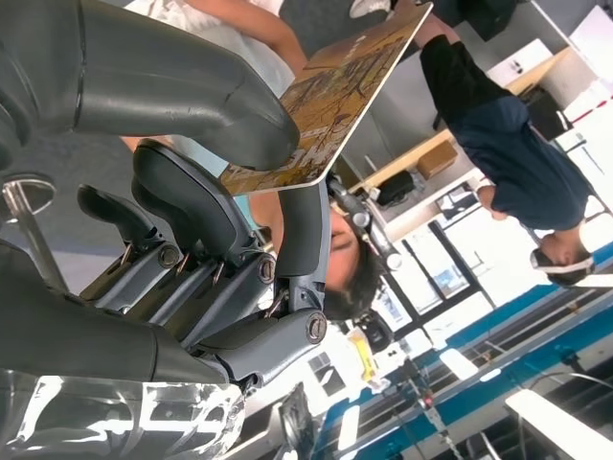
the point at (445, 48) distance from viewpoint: 6.9 feet
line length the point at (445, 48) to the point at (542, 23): 3.0 feet
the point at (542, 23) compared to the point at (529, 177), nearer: the point at (529, 177)
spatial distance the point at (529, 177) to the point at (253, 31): 4.9 feet
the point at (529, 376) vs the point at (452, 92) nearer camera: the point at (452, 92)
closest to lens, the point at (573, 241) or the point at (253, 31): the point at (253, 31)
